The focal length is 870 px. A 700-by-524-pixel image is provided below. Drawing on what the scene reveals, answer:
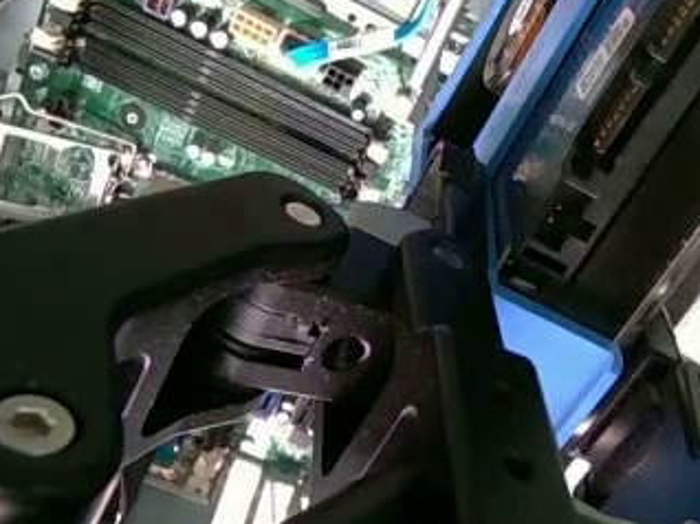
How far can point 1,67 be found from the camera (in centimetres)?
43.3

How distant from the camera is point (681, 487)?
3.96 inches

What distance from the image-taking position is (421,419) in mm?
88

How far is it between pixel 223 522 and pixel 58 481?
1.391 feet

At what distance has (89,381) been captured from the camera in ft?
0.242

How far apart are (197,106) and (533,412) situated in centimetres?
34.6

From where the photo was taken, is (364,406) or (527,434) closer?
(527,434)

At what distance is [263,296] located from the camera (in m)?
0.106

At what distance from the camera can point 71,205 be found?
0.450m

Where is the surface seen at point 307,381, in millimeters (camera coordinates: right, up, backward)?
(-5, -16, -115)

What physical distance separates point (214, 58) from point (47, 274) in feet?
1.083

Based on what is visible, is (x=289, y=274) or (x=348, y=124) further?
(x=348, y=124)

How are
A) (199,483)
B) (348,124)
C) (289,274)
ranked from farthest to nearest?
(199,483)
(348,124)
(289,274)

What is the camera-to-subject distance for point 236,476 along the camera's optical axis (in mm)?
505

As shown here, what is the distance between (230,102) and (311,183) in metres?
0.052

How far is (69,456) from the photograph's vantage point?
68mm

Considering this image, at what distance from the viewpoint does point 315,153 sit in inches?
16.31

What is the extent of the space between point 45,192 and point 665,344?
0.378m

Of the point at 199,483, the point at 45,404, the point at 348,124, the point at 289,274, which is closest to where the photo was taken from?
the point at 45,404

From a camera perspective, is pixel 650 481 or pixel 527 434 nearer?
pixel 527 434

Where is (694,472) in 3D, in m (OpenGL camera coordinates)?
(0.041, -0.025, -0.098)

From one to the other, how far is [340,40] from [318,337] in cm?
25.1

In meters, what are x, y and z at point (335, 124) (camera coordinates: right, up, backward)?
(-0.005, 0.062, -0.406)
